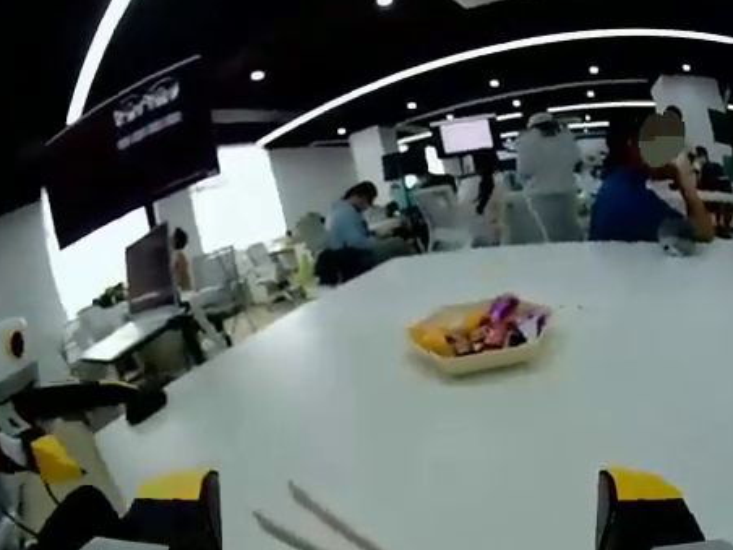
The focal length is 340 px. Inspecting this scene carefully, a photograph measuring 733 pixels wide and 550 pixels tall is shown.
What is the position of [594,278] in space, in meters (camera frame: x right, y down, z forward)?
(0.474, -0.005, 0.607)

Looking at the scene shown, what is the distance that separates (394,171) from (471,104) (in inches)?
101.86

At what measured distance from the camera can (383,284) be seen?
3.245 feet

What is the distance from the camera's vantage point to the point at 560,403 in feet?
0.951

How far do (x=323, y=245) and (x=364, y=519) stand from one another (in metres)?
2.686

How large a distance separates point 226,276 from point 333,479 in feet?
9.447

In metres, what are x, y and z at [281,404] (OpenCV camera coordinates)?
(-0.123, 0.177, 0.445)

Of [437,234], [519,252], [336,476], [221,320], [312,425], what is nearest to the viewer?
[336,476]

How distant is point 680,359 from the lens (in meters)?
0.268

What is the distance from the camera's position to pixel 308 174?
19.532 feet

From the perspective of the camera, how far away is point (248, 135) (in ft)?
17.437

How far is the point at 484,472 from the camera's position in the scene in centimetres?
23.7

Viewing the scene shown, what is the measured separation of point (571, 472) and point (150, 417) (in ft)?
2.082

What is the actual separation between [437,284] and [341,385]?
1.512ft

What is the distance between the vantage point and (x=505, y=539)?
0.167 m

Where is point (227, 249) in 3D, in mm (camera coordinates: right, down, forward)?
(-1278, -261, 2983)

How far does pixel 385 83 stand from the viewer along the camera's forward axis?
3.981 meters

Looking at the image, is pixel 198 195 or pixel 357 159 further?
pixel 357 159

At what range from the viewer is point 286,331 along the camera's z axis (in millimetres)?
777

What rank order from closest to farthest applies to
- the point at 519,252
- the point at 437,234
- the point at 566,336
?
1. the point at 566,336
2. the point at 519,252
3. the point at 437,234

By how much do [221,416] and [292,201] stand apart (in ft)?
18.085

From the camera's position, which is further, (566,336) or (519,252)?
(519,252)

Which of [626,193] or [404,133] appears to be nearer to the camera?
[626,193]
